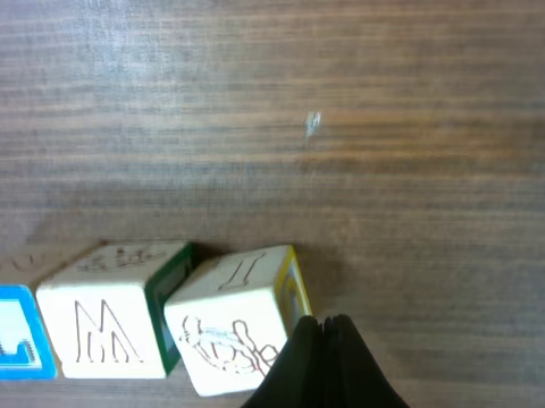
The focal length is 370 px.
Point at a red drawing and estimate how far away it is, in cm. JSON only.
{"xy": [229, 350], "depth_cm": 9.6}
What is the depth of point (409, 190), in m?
0.11
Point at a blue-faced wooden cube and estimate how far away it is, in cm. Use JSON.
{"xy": [7, 351], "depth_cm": 10.0}
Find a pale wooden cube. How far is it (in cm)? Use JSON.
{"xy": [101, 299], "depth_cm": 9.3}
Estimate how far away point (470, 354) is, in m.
0.12
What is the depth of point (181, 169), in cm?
11.3
